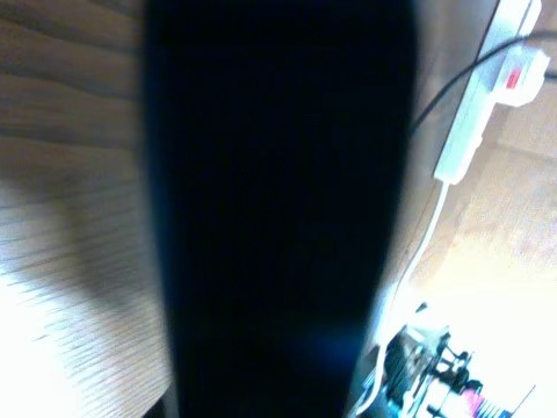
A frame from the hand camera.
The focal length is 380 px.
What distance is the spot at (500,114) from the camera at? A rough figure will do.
70 cm

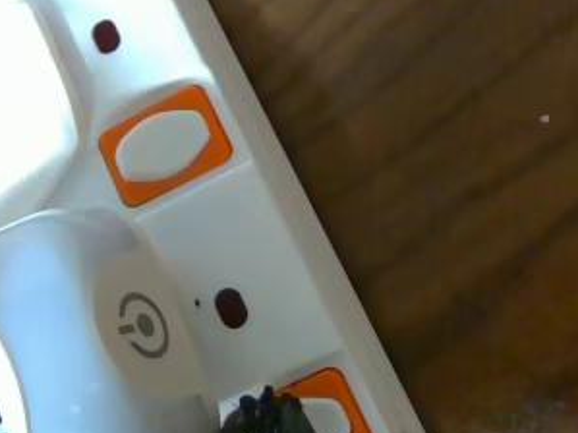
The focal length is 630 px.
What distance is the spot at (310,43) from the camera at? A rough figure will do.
12 cm

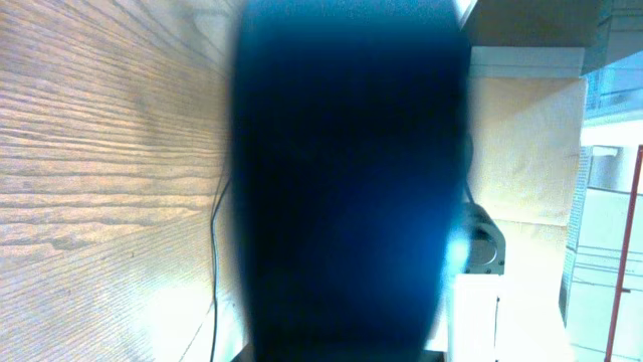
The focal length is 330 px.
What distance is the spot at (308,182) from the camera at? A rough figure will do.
7 cm

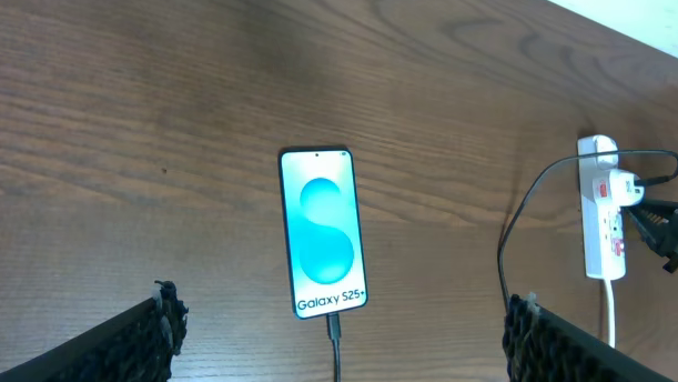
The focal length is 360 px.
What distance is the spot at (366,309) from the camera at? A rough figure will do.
36 cm

